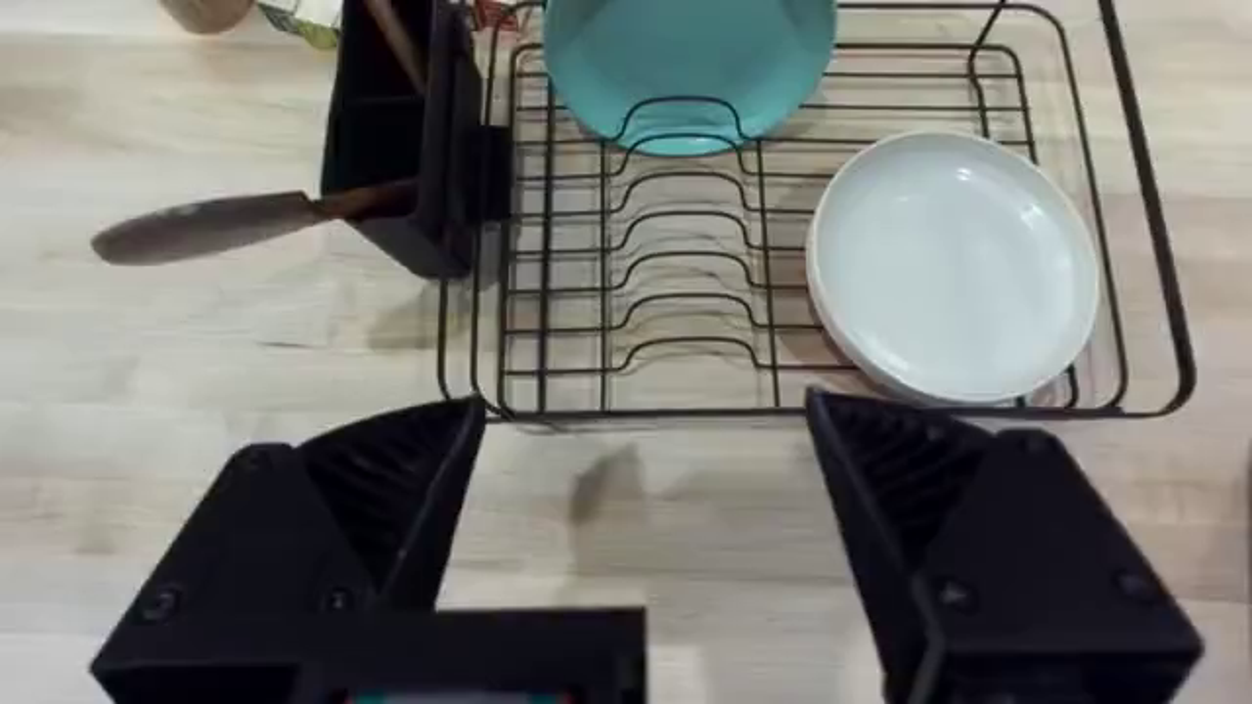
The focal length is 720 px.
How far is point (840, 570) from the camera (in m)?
0.441
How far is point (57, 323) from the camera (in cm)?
47.5
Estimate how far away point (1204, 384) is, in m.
0.475
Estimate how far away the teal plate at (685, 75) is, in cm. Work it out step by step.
Real size ≈ 17.0 cm
Edge pixels: (552, 78), (818, 78)
Apparent size = 818 − 552 = 266 px
Distance = focal length × real size ÷ apparent size = 720 × 17.0 ÷ 266 = 46.0 cm
